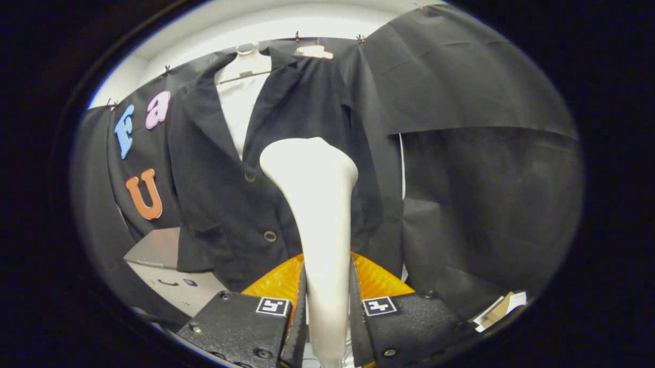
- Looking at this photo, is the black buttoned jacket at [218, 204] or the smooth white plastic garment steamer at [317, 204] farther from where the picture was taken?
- The black buttoned jacket is farther.
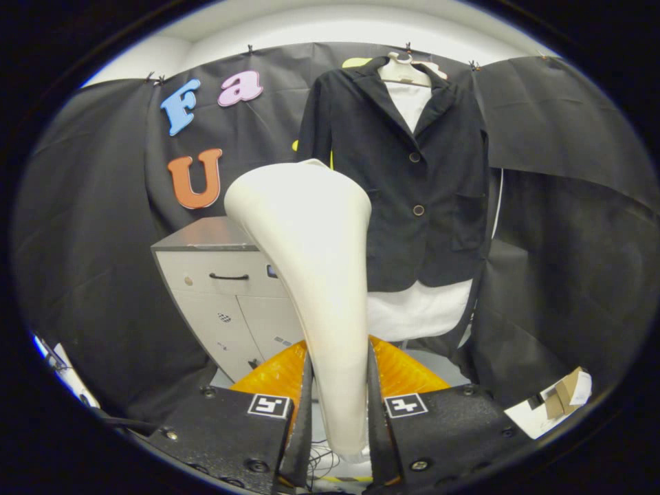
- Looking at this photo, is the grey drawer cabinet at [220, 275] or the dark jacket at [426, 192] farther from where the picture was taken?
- The grey drawer cabinet is farther.
